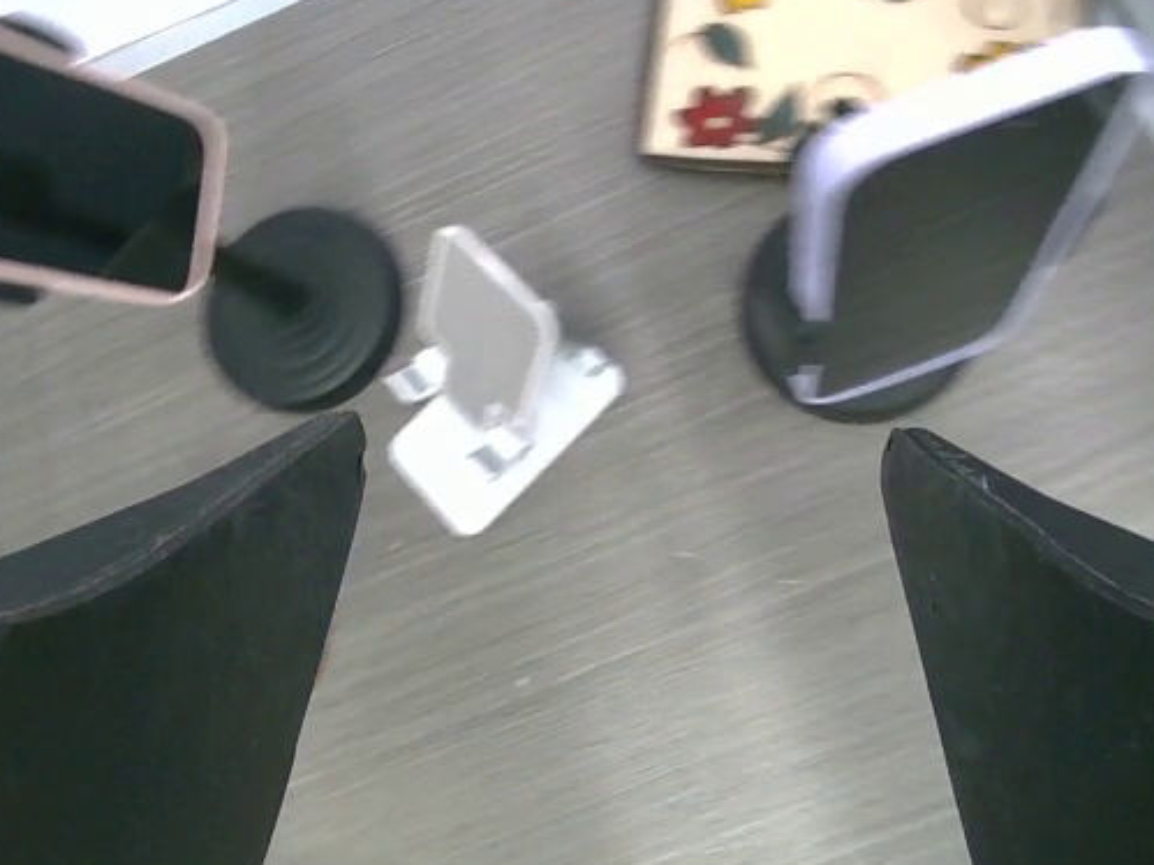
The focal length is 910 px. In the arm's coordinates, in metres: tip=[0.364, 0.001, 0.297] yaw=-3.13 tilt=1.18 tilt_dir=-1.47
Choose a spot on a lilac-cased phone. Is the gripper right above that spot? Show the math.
Lilac-cased phone: at (956, 213)
Where the gripper would land: (751, 556)
Gap right in the image ≈ 0.067 m
Gap up in the image ≈ 0.064 m
Image right, in the arm's axes = (cos(yaw), sin(yaw)) = (cos(-3.13), sin(-3.13)) = (-1.000, -0.012)
Image up, in the arm's axes = (-sin(yaw), cos(yaw)) = (0.012, -1.000)
Move = gap right × image right + gap up × image up = 0.067 × (-1.000, -0.012) + 0.064 × (0.012, -1.000) = (-0.066, -0.065) m
New position = tip + move = (0.364, 0.001) + (-0.066, -0.065) = (0.298, -0.064) m
Distance to move = √((-0.066)² + (-0.065)²) = 0.093 m
Lined up (within 0.02 m)? 0.093 ≥ 0.02, so no
